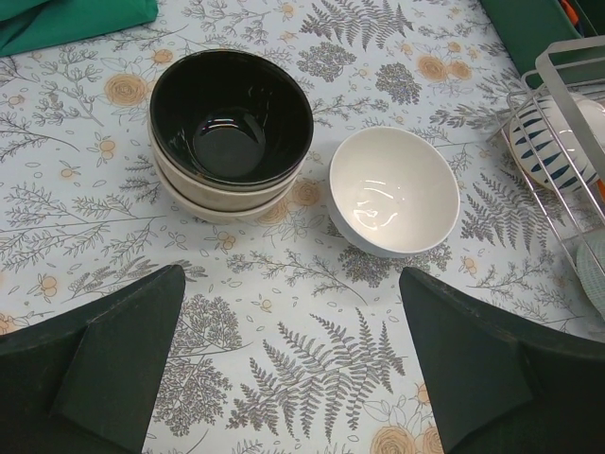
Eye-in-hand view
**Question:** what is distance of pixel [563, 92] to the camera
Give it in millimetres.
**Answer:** 324 mm

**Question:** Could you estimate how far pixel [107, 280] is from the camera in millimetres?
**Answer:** 300 mm

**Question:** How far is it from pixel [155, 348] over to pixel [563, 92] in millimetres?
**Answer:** 385 mm

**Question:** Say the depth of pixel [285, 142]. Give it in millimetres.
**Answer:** 286 mm

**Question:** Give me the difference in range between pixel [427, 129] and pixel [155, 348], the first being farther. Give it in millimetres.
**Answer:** 304 mm

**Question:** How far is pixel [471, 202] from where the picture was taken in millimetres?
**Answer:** 401 mm

